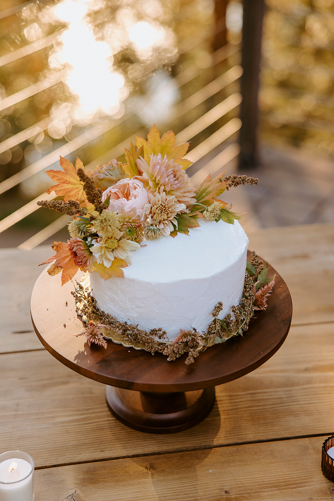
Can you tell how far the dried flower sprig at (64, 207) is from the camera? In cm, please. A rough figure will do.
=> roughly 82 cm
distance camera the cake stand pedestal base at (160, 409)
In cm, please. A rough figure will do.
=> roughly 93 cm
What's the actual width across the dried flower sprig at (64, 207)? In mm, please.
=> roughly 13 mm
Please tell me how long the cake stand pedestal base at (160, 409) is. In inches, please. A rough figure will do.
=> roughly 6 in
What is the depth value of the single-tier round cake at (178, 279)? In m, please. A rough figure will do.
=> roughly 0.81 m
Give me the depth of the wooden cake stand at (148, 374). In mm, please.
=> roughly 792 mm
